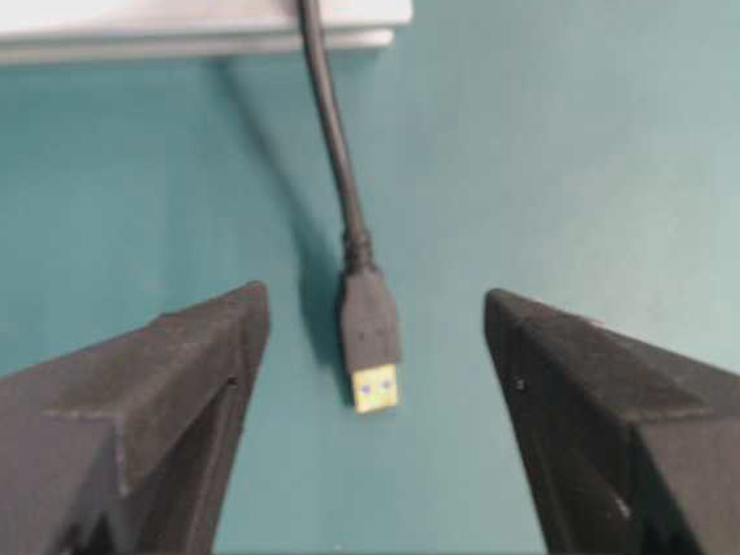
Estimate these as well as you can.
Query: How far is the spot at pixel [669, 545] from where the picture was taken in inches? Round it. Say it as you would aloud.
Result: Three inches
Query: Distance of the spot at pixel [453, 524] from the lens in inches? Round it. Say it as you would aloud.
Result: Ten inches
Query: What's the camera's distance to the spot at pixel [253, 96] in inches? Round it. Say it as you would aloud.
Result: Nine inches
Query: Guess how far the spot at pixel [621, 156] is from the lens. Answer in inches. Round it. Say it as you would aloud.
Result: Ten inches
